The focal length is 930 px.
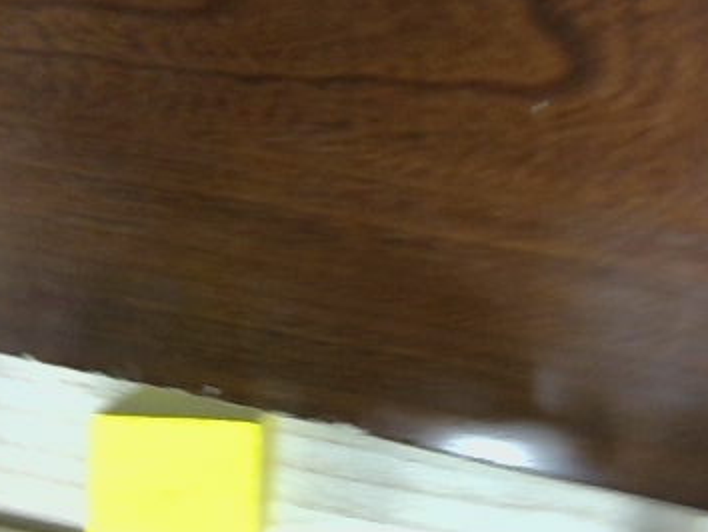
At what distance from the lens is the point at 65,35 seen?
234 millimetres

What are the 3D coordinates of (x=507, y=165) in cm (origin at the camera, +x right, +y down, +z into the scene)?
(3.8, -2.5, 23.1)

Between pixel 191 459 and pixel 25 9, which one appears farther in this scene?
pixel 191 459

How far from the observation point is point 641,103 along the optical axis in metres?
0.230

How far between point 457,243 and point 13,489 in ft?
0.636

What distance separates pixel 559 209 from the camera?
0.758ft

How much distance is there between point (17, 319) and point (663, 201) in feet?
0.539

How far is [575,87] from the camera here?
231mm

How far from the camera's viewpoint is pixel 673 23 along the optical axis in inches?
9.05

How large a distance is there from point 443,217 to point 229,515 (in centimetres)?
13.3

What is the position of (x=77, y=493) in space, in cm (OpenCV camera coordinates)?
(-9.8, 8.0, 32.7)

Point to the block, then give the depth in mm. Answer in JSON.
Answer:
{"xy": [175, 497], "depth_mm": 301}

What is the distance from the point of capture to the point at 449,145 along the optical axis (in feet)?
0.759

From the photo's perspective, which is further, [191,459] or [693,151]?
[191,459]

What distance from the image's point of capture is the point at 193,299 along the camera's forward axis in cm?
23.4

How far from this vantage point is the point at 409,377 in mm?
233

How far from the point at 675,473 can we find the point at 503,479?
9.5cm
